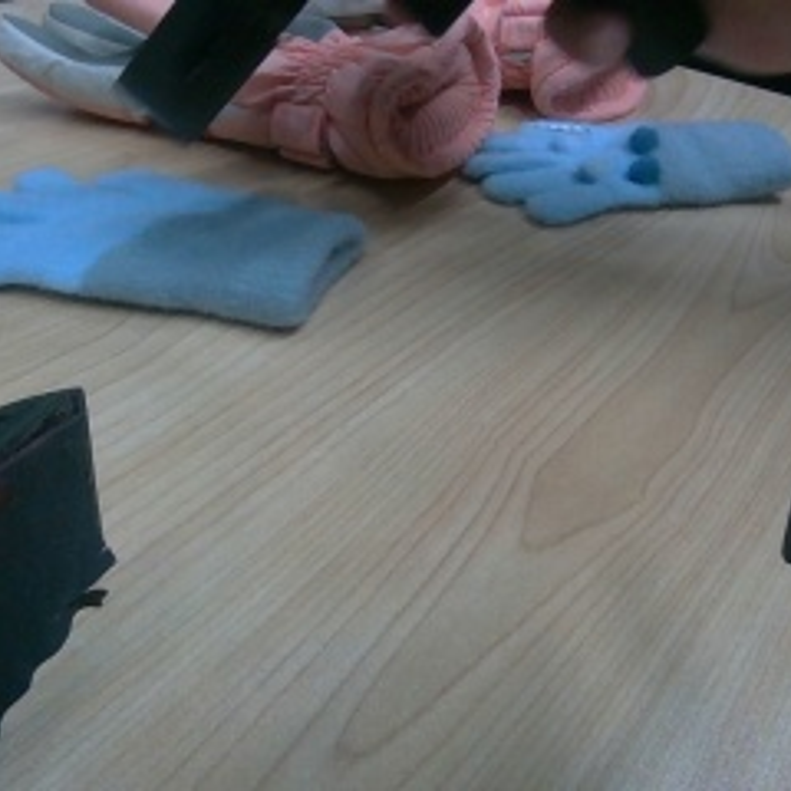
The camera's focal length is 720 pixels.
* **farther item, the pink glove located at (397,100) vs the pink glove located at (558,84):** the pink glove located at (558,84)
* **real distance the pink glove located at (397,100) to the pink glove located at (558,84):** 0.11 metres
